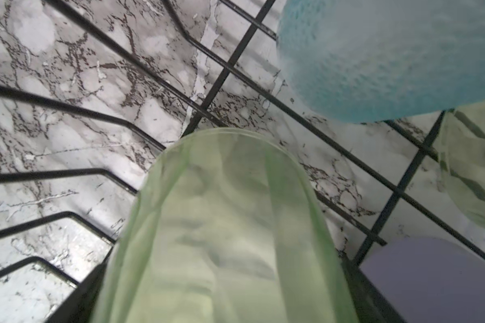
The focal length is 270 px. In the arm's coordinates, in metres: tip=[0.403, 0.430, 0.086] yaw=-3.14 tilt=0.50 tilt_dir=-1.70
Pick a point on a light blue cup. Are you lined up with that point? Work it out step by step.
Light blue cup: pixel (458, 1)
Where the gripper would land: (209, 219)
Offset right in the image ≈ 0.046 m
Offset up in the image ≈ 0.073 m
Image right, in the arm's axes = (cos(yaw), sin(yaw)) = (cos(-3.14), sin(-3.14)) = (-1.000, -0.002)
Image up, in the arm's axes = (-sin(yaw), cos(yaw)) = (0.002, -1.000)
Move = offset right · image right + offset up · image up = 0.046 · (-1.000, -0.002) + 0.073 · (0.002, -1.000) = (-0.046, -0.073) m
Goal = tip + move = (0.403, 0.430) + (-0.046, -0.073) = (0.357, 0.357) m
Length of the move = √((-0.046)² + (-0.073)²) = 0.086 m
Lined up (within 0.02 m)? 0.086 ≥ 0.02, so no
